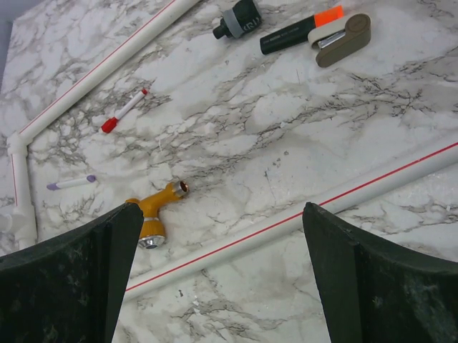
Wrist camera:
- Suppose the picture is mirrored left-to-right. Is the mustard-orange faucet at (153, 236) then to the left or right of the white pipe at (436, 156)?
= right
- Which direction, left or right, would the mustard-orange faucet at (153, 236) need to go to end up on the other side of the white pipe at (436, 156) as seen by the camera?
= right
